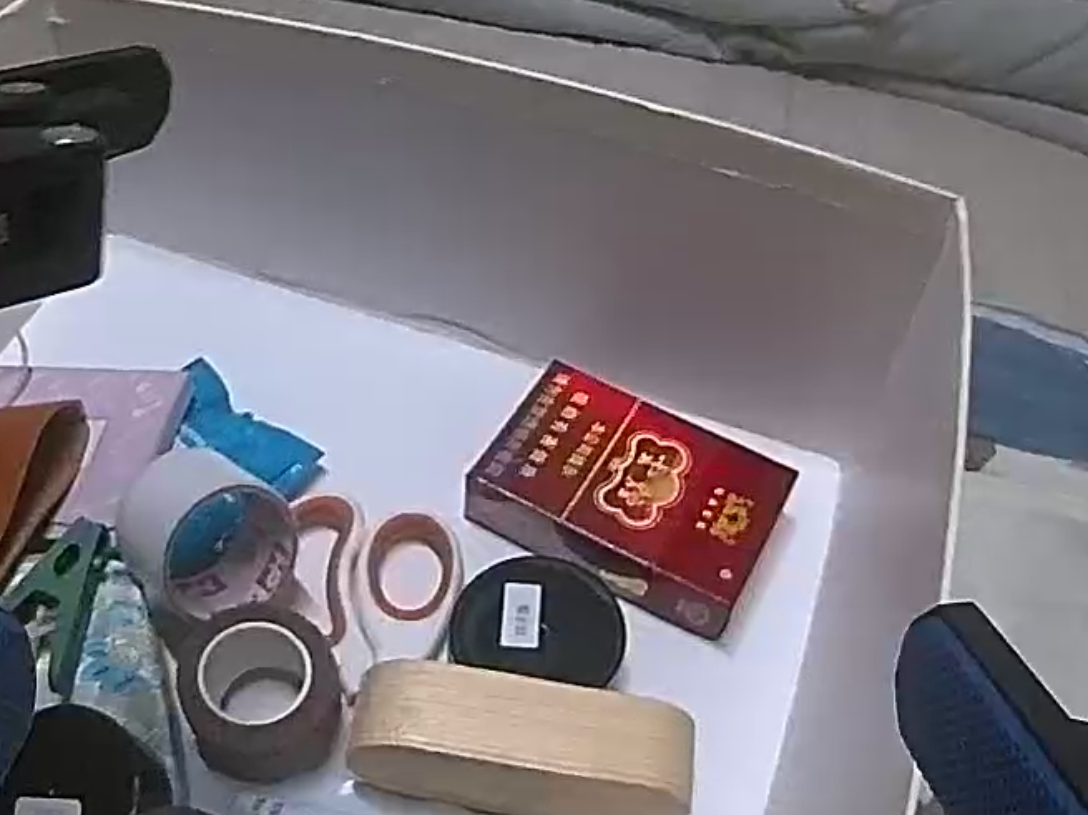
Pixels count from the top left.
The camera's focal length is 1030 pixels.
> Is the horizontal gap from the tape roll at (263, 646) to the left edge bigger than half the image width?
no
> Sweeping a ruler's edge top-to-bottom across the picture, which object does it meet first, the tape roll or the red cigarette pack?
the red cigarette pack
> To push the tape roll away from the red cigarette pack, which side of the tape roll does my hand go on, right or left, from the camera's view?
right
